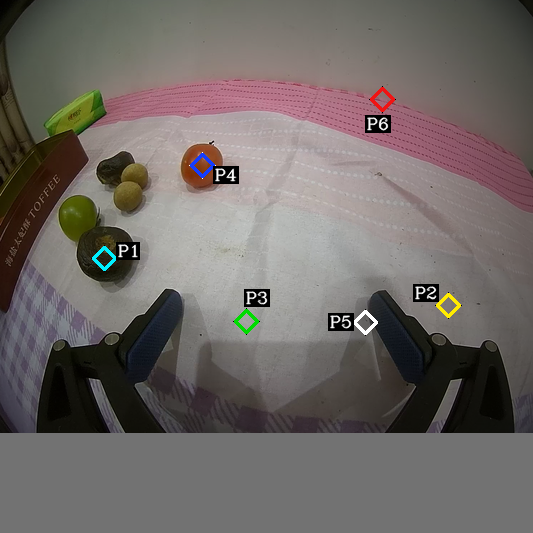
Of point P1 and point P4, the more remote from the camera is point P4.
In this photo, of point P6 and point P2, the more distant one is point P6.
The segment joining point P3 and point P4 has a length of 10.9 cm.
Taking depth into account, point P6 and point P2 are 31.5 cm apart.
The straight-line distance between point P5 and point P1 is 15.1 cm.
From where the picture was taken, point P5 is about 9.8 cm away.
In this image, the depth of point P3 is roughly 10.0 cm.
